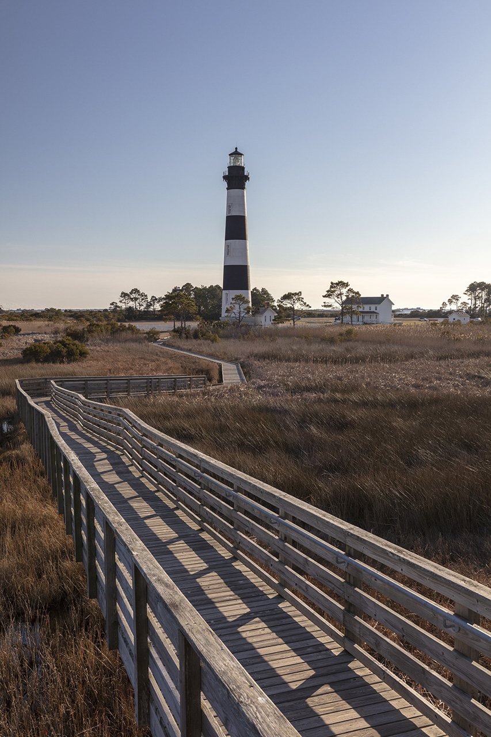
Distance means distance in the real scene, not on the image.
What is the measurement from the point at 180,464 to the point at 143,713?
13.1ft

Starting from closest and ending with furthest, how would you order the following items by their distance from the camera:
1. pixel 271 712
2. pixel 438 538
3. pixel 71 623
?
1. pixel 271 712
2. pixel 71 623
3. pixel 438 538

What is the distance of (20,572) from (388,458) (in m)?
7.47

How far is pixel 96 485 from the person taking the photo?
507 centimetres

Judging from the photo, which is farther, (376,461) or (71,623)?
(376,461)

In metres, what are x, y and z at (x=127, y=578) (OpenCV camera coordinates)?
(-0.95, 1.70, 4.19)

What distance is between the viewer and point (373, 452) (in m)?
11.8

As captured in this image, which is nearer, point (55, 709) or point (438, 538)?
point (55, 709)

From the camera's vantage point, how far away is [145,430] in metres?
9.44

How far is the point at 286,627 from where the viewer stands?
4.43m

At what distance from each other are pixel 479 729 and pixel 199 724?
5.11 ft

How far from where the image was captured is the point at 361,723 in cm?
323

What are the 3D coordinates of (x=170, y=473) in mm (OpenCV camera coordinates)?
(-1151, 1607, 7996)

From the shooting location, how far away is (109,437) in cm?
1205

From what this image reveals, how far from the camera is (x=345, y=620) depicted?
3971 millimetres

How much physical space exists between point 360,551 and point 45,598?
4915mm

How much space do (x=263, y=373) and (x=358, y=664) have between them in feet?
75.2

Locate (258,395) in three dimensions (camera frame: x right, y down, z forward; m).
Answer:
(0.51, 1.05, 20.03)

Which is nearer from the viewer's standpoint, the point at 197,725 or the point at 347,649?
the point at 197,725

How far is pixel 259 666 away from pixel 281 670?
0.17 meters

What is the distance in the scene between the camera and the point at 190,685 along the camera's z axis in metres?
2.32

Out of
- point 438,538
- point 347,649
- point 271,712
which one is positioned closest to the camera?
point 271,712

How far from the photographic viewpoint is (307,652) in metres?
4.03
